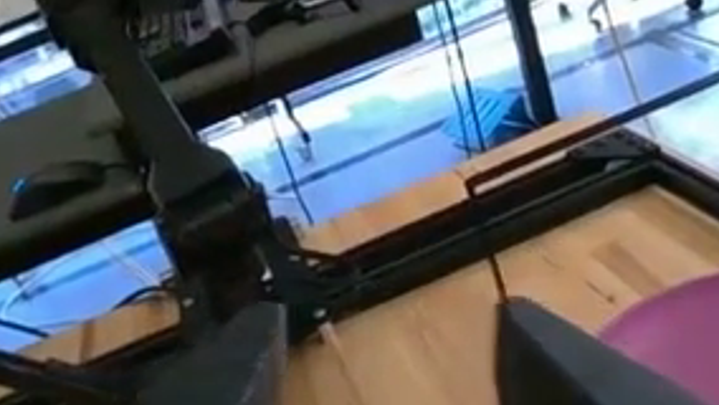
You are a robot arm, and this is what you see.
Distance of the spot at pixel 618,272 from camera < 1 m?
yes
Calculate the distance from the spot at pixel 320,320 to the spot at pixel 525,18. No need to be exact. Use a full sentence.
The distance from the spot at pixel 320,320 to the spot at pixel 525,18 is 212 cm.
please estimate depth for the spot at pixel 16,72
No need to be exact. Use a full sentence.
The spot at pixel 16,72 has a depth from the camera of 293 cm.
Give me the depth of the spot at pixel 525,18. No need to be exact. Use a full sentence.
The depth of the spot at pixel 525,18 is 261 cm.
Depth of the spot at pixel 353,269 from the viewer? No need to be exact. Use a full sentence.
From where the picture was taken, the spot at pixel 353,269 is about 71 cm away.
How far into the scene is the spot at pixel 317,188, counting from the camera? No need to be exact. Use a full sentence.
In this image, the depth of the spot at pixel 317,188 is roughly 279 cm.
